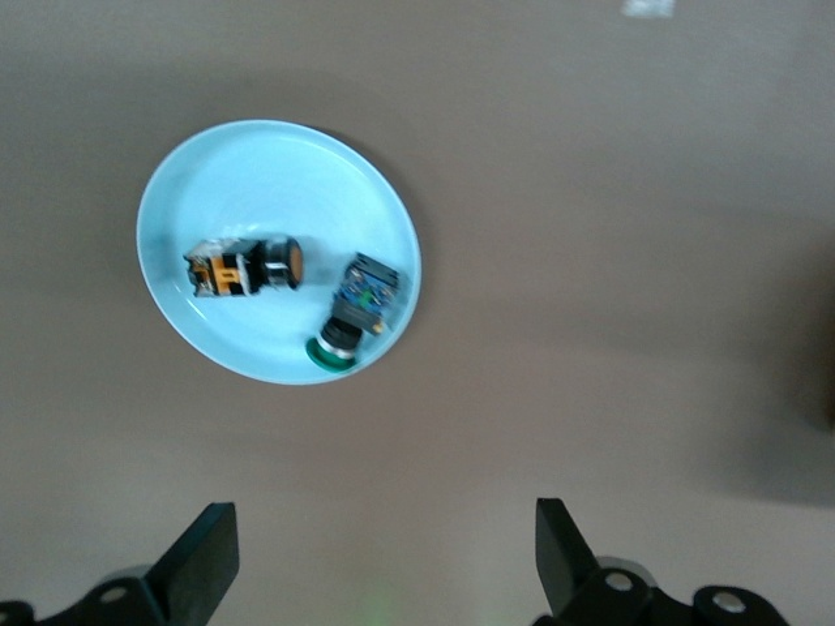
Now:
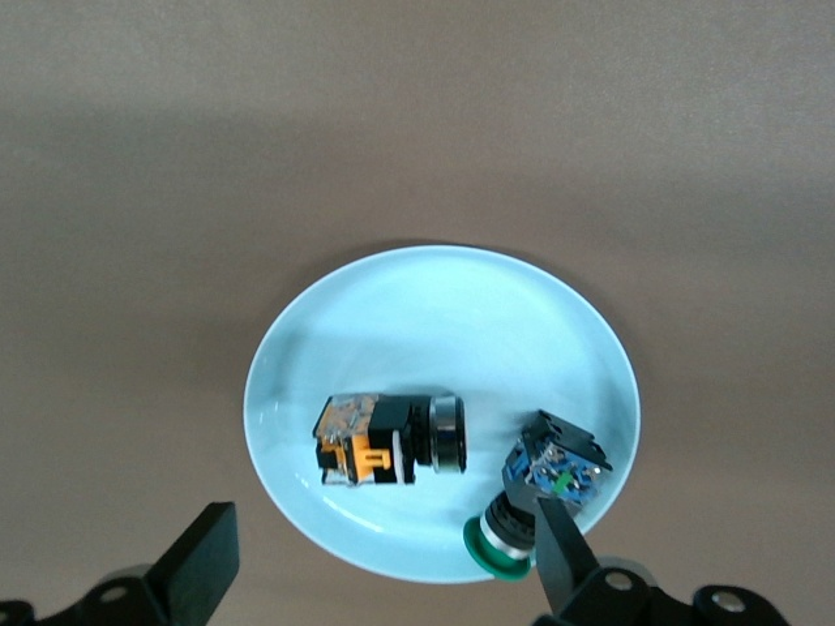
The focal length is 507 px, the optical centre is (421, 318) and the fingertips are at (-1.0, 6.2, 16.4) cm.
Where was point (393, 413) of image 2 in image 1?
[242, 245]
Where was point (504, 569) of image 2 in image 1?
[335, 365]
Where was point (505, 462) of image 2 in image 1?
[333, 292]
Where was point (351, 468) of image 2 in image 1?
[213, 284]
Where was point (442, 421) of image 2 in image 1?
[276, 251]
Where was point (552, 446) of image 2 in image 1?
[356, 271]
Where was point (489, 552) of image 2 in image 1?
[324, 356]
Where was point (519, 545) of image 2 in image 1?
[343, 347]
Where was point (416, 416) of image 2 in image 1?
[258, 247]
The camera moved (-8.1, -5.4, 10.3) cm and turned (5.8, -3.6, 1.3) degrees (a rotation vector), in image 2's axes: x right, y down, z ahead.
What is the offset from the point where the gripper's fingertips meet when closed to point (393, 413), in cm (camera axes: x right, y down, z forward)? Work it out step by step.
Match in image 1: (242, 245)
Lens distortion: small
Corrected for the turn = (242, 245) rotated by (-5.8, 3.6, -1.3) degrees = (278, 301)
Disparity in x = 278 − 393 = -115 px
Pixels from centre = 278 − 421 = -143 px
Depth = (focal length × move right − pixels from centre × move ahead) / disparity = (507 × (-8.1) − (-143) × 10.3) / (-115) = (-4106.7 − (-1472.9)) / (-115) = -2633.8 / (-115) = 22.9 cm
Right of the camera = (x − centre x) × depth / focal length = (393 − 421) × 22.9 / 507 = -1.3 cm
Down from the camera = (y − centre y) × depth / focal length = (413 − 318) × 22.9 / 507 = 4.3 cm
From the fingertips = (right, down, depth) − fingertips = (-1.3, 4.3, 22.9) − (-1.0, 6.2, 16.4) = (-0.3, -1.9, 6.5) cm
Between the fingers? no
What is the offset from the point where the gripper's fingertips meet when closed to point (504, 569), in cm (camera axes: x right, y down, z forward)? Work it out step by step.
Match in image 1: (335, 365)
Lens distortion: small
Corrected for the turn = (335, 365) rotated by (-5.8, 3.6, -1.3) degrees = (368, 418)
Disparity in y = 418 − 569 = -151 px
Pixels from centre = 418 − 318 = 100 px
Depth = (focal length × move down − pixels from centre × move ahead) / disparity = (507 × (-5.4) − 100 × 10.3) / (-151) = (-2737.8 − 1030) / (-151) = -3767.8 / (-151) = 25.0 cm
Right of the camera = (x − centre x) × depth / focal length = (504 − 421) × 25.0 / 507 = 4.1 cm
Down from the camera = (y − centre y) × depth / focal length = (569 − 318) × 25.0 / 507 = 12.4 cm
From the fingertips = (right, down, depth) − fingertips = (4.1, 12.4, 25.0) − (-1.0, 6.2, 16.4) = (5.1, 6.2, 8.6) cm
Between the fingers? no
